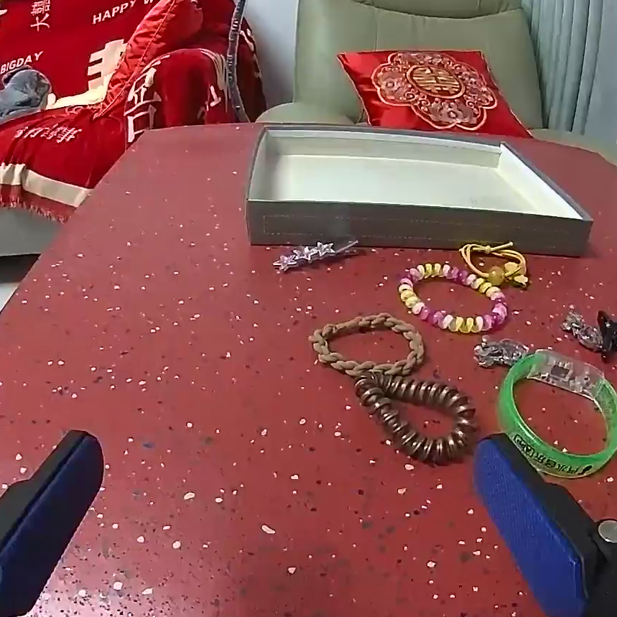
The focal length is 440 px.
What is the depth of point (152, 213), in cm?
38.3
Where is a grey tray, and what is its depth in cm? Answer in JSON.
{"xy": [382, 187], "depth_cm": 41.1}
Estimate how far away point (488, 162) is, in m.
0.480
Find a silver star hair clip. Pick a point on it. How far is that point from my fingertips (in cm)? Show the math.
Where the fingertips would meet: at (284, 423), depth ~ 13.1 cm
Silver star hair clip: at (322, 252), depth ~ 30.7 cm
Forward = object depth - fingertip depth = 30.7 - 13.1 = 17.6 cm
Right of the fingertips ~ 2.6 cm
Down from the fingertips ~ -7.3 cm
Total distance = sqrt(forward**2 + right**2 + down**2) = sqrt(17.6**2 + 2.6**2 + (-7.3)**2) = 19.2 cm
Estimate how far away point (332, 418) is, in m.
0.205
